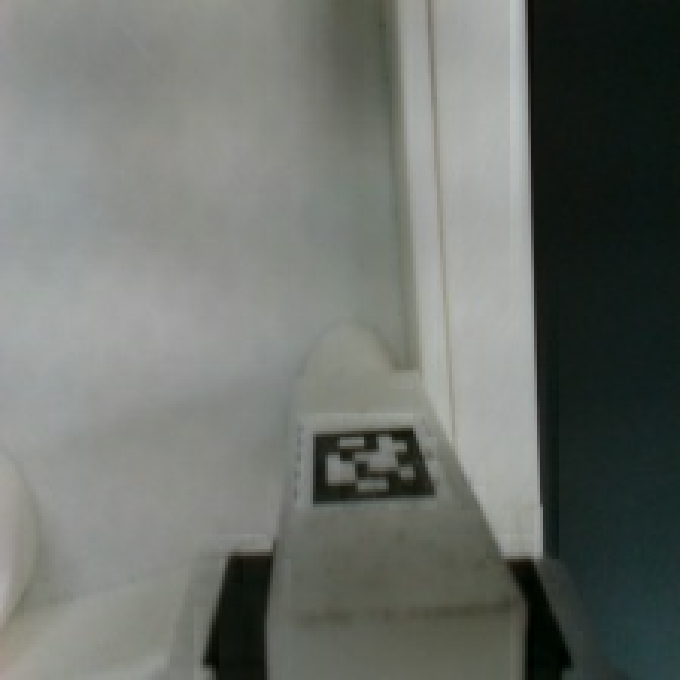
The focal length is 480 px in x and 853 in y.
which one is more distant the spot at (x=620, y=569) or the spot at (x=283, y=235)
the spot at (x=620, y=569)
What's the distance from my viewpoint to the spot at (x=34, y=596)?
~15.4 cm
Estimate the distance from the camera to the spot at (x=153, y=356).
~14.4 cm
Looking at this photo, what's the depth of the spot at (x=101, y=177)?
~13.5 cm
